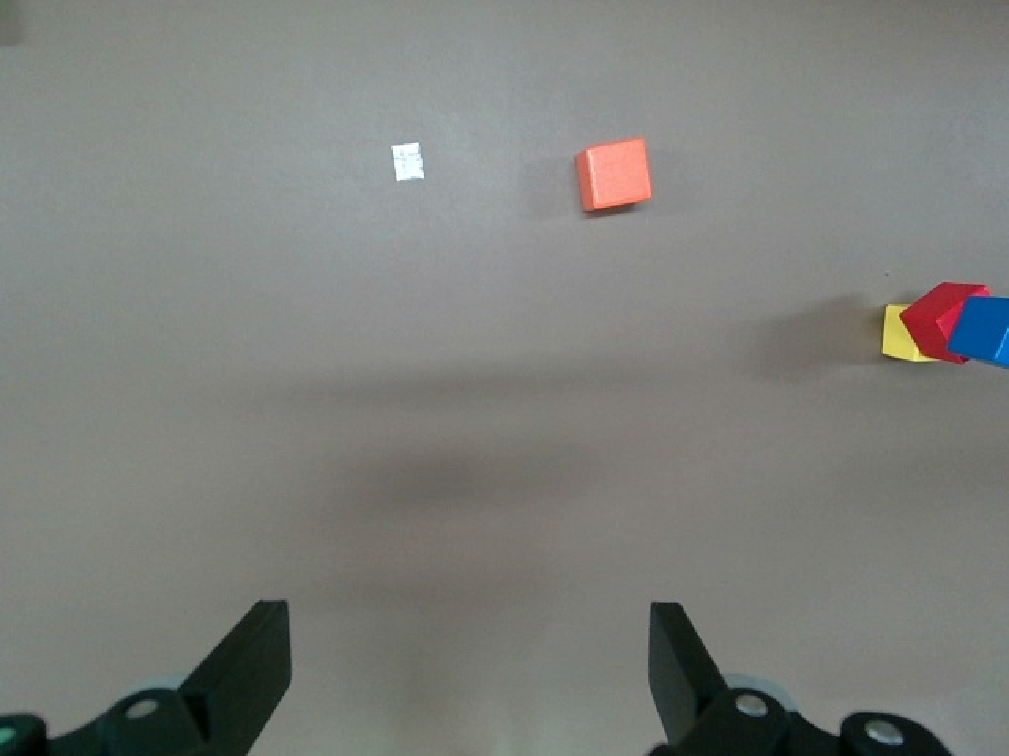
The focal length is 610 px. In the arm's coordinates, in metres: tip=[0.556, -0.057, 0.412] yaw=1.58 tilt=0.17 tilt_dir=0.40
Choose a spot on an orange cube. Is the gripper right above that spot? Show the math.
Orange cube: pixel (615, 177)
Going straight down, the gripper lands at: (468, 344)
Error right in the picture ≈ 0.126 m
Error up in the picture ≈ 0.144 m
Picture right, in the arm's axes = (cos(yaw), sin(yaw)) = (cos(1.58), sin(1.58)) = (-0.009, 1.000)
Picture up, in the arm's axes = (-sin(yaw), cos(yaw)) = (-1.000, -0.009)
Move = error right × picture right + error up × picture up = 0.126 × (-0.009, 1.000) + 0.144 × (-1.000, -0.009) = (-0.145, 0.125) m
Target = tip + move = (0.556, -0.057) + (-0.145, 0.125) = (0.411, 0.068) m
Length of the move = √((-0.145)² + 0.125²) = 0.191 m
Lined up (within 0.02 m)? 0.191 ≥ 0.02, so no
